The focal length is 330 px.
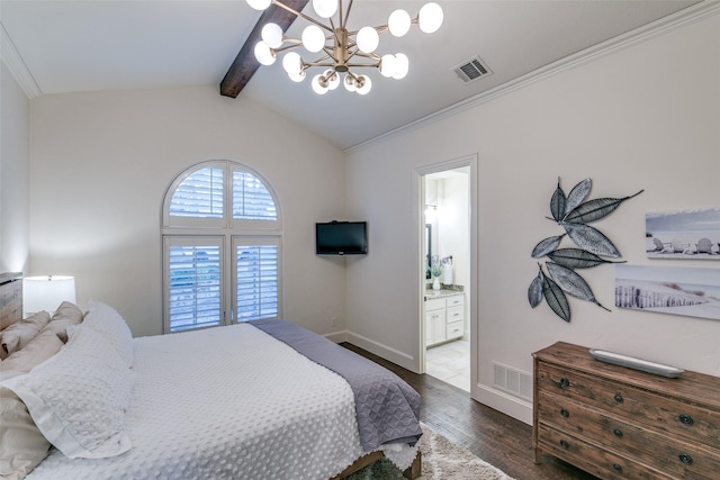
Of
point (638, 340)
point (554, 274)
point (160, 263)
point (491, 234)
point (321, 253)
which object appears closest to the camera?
point (638, 340)

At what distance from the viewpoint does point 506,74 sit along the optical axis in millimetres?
2695

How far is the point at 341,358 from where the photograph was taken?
227 cm

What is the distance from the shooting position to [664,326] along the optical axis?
2.01 meters

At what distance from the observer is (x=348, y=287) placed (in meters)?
4.87

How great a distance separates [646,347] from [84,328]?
11.3 feet

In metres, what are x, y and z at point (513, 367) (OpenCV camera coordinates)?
(1.31, 1.08, 2.80)

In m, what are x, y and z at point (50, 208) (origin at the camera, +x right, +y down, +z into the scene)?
(-2.89, -0.29, 3.06)

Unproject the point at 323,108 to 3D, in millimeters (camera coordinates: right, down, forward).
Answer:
(-436, -1570, 3920)

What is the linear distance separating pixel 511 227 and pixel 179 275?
3.50 meters

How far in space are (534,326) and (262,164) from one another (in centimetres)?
351

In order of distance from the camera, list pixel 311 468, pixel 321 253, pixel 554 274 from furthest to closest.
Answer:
pixel 321 253
pixel 554 274
pixel 311 468

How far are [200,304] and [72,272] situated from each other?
121cm

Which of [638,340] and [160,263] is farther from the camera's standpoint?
[160,263]

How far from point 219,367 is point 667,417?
2.55 m

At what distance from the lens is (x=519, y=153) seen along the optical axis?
275 centimetres

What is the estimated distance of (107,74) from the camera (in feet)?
9.87

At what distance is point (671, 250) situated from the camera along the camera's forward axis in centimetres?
197

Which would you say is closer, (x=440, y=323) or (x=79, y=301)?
(x=79, y=301)

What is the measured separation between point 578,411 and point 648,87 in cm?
208

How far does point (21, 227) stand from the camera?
2.75 meters

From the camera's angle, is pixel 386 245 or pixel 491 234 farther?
pixel 386 245

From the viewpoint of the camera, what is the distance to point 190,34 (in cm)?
272
